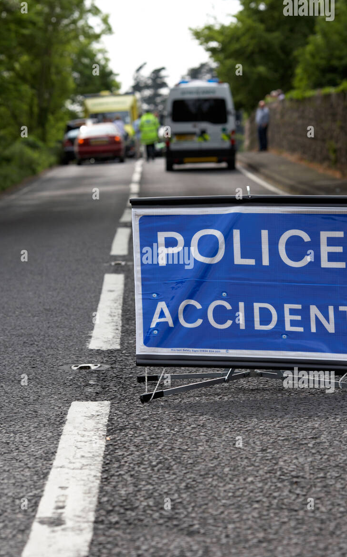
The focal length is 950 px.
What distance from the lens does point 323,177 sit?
2105 centimetres

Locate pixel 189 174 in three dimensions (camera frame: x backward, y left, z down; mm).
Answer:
(-26081, -443, -2837)

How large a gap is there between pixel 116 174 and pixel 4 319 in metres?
21.7

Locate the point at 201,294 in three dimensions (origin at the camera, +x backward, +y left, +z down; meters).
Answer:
(-5.39, -0.16, 0.09)

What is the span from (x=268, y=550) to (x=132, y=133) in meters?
41.8

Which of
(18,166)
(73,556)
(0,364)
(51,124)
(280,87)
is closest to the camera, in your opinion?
(73,556)

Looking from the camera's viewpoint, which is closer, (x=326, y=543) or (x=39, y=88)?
(x=326, y=543)

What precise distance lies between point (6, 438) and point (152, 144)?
3000 cm

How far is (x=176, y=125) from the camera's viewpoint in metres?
27.1

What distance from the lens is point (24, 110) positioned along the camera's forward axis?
51798mm

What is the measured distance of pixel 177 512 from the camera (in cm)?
357

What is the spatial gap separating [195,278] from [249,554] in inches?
93.5

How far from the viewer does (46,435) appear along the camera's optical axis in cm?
452

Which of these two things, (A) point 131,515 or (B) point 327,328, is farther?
(B) point 327,328

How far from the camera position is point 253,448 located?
14.1 feet

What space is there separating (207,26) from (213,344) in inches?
1565

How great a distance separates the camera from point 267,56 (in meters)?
42.8

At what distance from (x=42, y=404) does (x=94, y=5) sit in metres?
56.1

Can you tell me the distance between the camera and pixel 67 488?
3.81m

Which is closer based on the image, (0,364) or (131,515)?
(131,515)

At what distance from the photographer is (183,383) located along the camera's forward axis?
5516 mm

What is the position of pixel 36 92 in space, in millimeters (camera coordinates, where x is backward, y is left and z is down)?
(-50397, 7215, -9826)

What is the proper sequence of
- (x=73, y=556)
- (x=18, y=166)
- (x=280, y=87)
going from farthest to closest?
1. (x=280, y=87)
2. (x=18, y=166)
3. (x=73, y=556)
